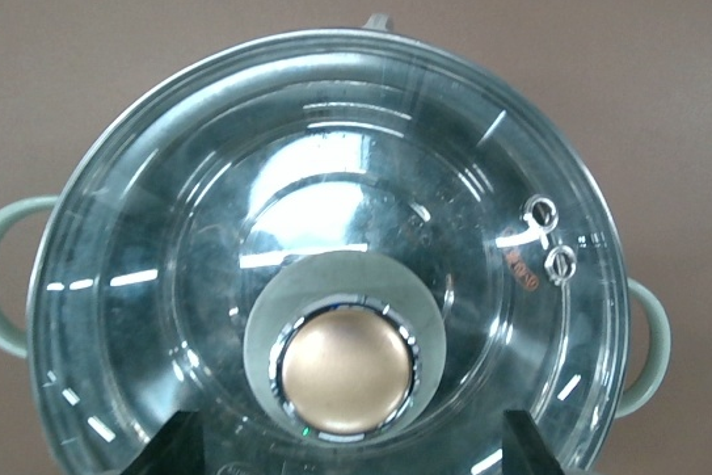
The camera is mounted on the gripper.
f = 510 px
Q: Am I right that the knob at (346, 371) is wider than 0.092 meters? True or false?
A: False
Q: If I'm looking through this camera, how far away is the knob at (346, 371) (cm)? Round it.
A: 15 centimeters
